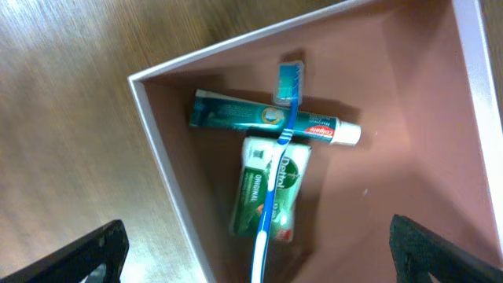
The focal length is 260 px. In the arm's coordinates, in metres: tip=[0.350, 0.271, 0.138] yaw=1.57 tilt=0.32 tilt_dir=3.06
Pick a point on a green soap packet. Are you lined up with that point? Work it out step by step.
Green soap packet: pixel (257, 145)
Where the gripper would land: (246, 166)
Error right in the picture ≈ 0.009 m
Error up in the picture ≈ 0.018 m
Picture right, in the arm's axes = (cos(yaw), sin(yaw)) = (cos(1.57), sin(1.57)) = (0.001, 1.000)
Picture up, in the arm's axes = (-sin(yaw), cos(yaw)) = (-1.000, 0.001)
Move = error right · picture right + error up · picture up = 0.009 · (0.001, 1.000) + 0.018 · (-1.000, 0.001) = (-0.018, 0.009) m
Goal = tip + move = (0.350, 0.271) + (-0.018, 0.009) = (0.332, 0.280) m
Distance to move = √((-0.018)² + 0.009²) = 0.02012 m
Lined up (within 0.02 m)? 0.02012 ≥ 0.02, so no
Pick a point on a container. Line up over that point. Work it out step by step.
Container: pixel (398, 77)
Where the gripper would land: (246, 166)
Error right in the picture ≈ 0.133 m
Error up in the picture ≈ 0.077 m
Picture right, in the arm's axes = (cos(yaw), sin(yaw)) = (cos(1.57), sin(1.57)) = (0.001, 1.000)
Picture up, in the arm's axes = (-sin(yaw), cos(yaw)) = (-1.000, 0.001)
Move = error right · picture right + error up · picture up = 0.133 · (0.001, 1.000) + 0.077 · (-1.000, 0.001) = (-0.077, 0.133) m
Goal = tip + move = (0.350, 0.271) + (-0.077, 0.133) = (0.273, 0.404) m
Distance to move = √((-0.077)² + 0.133²) = 0.154 m
Lined up before the move (within 0.02 m)? 0.154 ≥ 0.02, so no
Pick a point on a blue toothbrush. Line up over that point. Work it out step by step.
Blue toothbrush: pixel (288, 97)
Where the gripper would land: (246, 166)
Error right in the picture ≈ 0.036 m
Error up in the picture ≈ 0.059 m
Picture right, in the arm's axes = (cos(yaw), sin(yaw)) = (cos(1.57), sin(1.57)) = (0.001, 1.000)
Picture up, in the arm's axes = (-sin(yaw), cos(yaw)) = (-1.000, 0.001)
Move = error right · picture right + error up · picture up = 0.036 · (0.001, 1.000) + 0.059 · (-1.000, 0.001) = (-0.059, 0.036) m
Goal = tip + move = (0.350, 0.271) + (-0.059, 0.036) = (0.291, 0.307) m
Distance to move = √((-0.059)² + 0.036²) = 0.069 m
Lined up before the move (within 0.02 m)? 0.069 ≥ 0.02, so no
